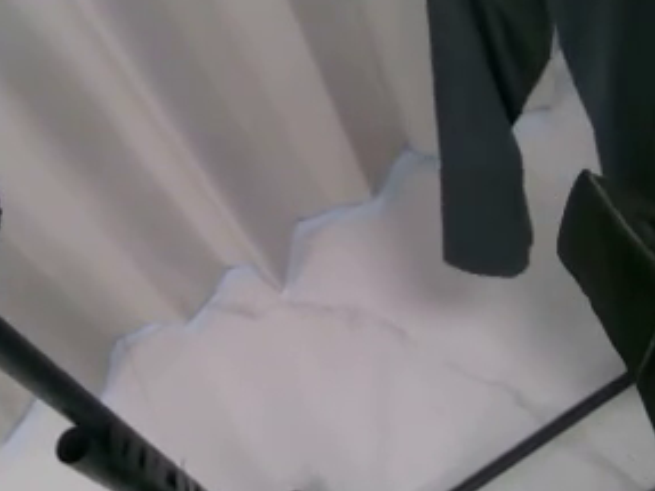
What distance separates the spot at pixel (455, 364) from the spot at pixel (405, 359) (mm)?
roughly 78 mm

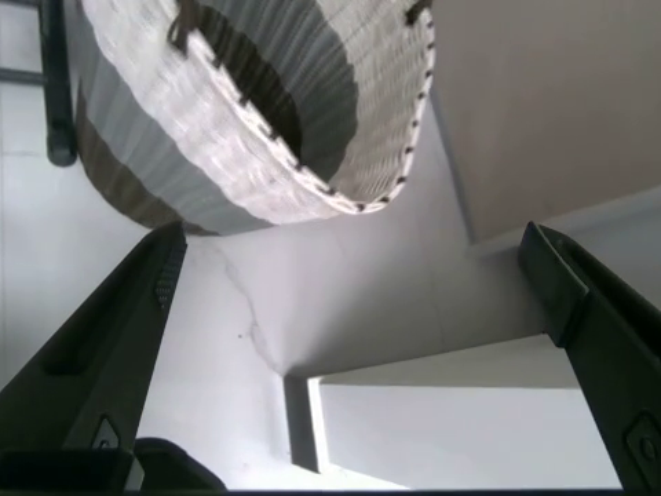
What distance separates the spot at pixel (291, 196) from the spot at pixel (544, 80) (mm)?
roughly 820 mm

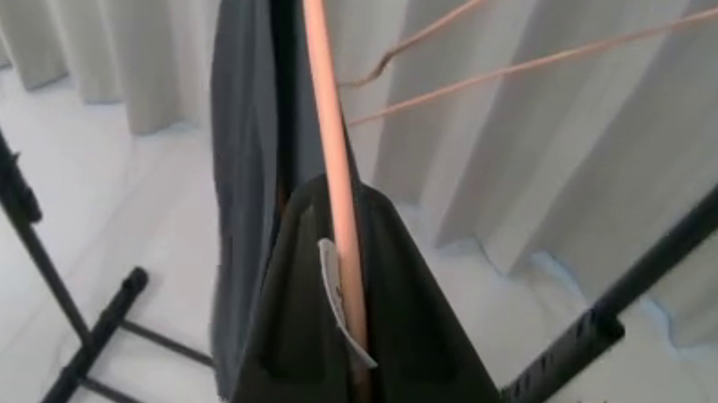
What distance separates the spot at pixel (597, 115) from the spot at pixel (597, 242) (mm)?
roughly 397 mm

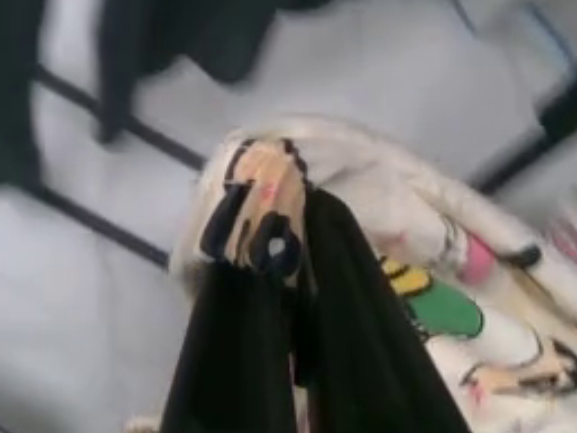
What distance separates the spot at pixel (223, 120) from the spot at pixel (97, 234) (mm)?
roughly 244 mm

